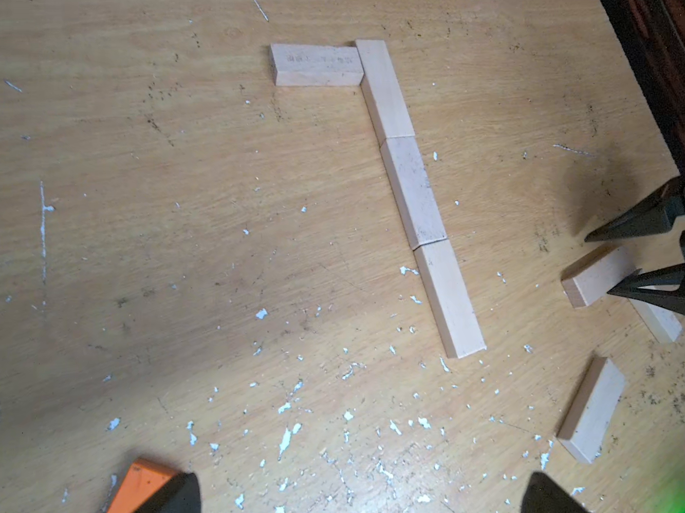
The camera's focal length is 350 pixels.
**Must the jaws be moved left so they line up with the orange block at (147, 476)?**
Yes.

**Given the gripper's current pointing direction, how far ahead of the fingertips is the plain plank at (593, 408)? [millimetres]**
About 170 mm.

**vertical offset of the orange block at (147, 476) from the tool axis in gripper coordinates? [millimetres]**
Down 82 mm.

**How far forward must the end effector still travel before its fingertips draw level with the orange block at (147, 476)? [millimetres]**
About 65 mm.

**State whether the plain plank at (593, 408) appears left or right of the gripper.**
Right.

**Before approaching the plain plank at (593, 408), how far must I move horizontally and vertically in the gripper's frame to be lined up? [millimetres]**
Right 214 mm, then down 136 mm.

